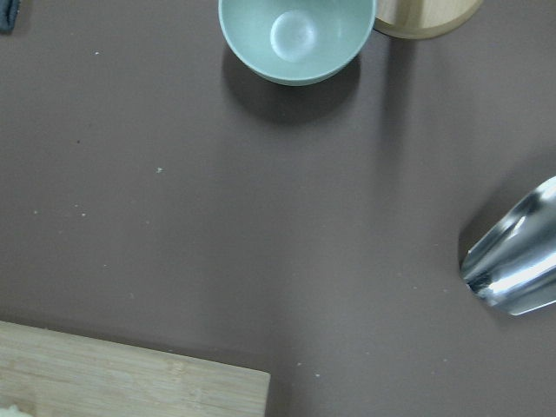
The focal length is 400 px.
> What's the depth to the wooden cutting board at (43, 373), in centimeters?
36.5 cm
